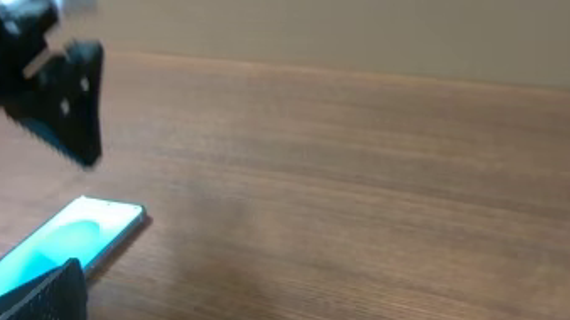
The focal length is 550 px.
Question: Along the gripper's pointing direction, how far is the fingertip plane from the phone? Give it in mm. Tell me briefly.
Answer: That'd be 256 mm.

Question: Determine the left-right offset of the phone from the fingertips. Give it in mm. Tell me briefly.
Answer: Close to 192 mm left.

